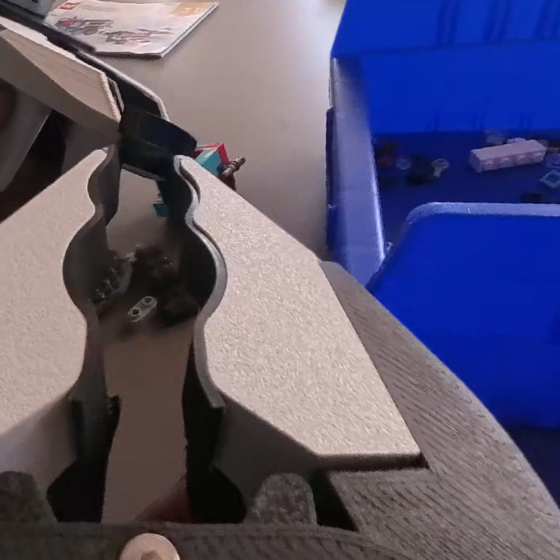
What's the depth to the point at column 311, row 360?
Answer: 3.3 in.
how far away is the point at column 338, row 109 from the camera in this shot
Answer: 10.2 in.
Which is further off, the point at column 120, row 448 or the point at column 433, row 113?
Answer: The point at column 433, row 113.
